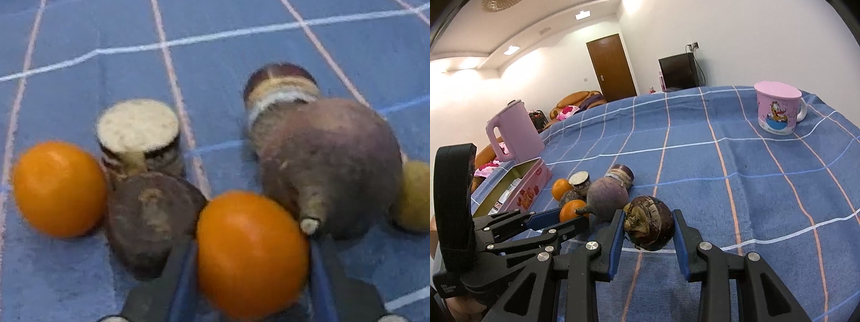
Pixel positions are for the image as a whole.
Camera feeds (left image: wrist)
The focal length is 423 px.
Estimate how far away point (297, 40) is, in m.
0.251
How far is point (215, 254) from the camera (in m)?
0.109
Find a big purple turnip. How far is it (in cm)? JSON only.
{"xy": [325, 167], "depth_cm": 12.6}
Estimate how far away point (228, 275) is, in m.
0.106
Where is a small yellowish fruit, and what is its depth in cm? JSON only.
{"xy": [422, 205], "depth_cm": 14.4}
